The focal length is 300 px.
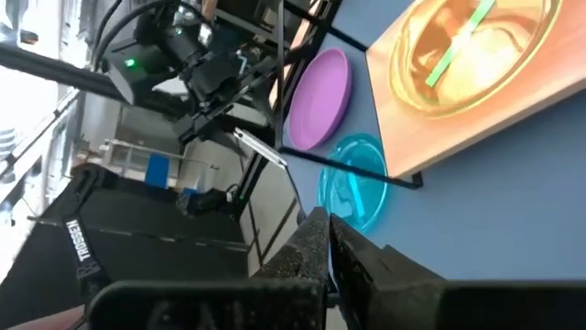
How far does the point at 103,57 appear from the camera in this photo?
381 mm

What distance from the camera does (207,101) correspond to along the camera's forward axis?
1.331ft

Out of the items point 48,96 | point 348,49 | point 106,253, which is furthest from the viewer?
point 48,96

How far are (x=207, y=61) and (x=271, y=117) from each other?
0.393 feet

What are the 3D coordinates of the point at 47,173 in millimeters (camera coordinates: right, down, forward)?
(-3038, 89, 3611)

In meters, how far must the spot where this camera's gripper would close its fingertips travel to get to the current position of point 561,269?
0.218

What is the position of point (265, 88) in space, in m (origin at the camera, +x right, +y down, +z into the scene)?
(-0.042, -0.113, 0.430)

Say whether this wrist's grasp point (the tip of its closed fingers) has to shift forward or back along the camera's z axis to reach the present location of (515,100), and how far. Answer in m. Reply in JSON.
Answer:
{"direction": "forward", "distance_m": 0.113}

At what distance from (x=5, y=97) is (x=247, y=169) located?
377.9cm

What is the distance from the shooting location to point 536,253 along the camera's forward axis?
22.7cm

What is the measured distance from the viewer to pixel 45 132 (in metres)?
3.533

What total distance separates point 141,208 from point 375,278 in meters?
3.029

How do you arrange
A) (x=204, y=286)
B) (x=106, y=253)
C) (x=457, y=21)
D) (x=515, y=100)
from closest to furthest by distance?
(x=204, y=286), (x=515, y=100), (x=457, y=21), (x=106, y=253)

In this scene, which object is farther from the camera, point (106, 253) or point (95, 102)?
point (95, 102)

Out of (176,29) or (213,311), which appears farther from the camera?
(176,29)

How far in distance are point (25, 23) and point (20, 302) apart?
3.015 metres

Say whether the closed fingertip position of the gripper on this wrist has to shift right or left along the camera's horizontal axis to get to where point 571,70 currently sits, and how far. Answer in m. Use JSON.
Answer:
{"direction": "right", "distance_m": 0.174}

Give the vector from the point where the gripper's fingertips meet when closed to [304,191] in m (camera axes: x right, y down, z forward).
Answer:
(0.009, 0.027, 0.445)

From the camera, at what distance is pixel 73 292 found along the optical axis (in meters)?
1.752

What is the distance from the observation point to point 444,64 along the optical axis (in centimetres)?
28.6

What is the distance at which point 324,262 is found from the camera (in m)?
0.066

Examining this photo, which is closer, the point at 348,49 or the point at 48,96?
the point at 348,49

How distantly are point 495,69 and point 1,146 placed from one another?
439.7 centimetres

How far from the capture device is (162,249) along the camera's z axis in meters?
2.458

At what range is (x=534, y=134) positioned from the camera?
0.243m

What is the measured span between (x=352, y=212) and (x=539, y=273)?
22.2cm

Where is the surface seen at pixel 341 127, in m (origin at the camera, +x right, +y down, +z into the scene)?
(0.080, -0.064, 0.495)
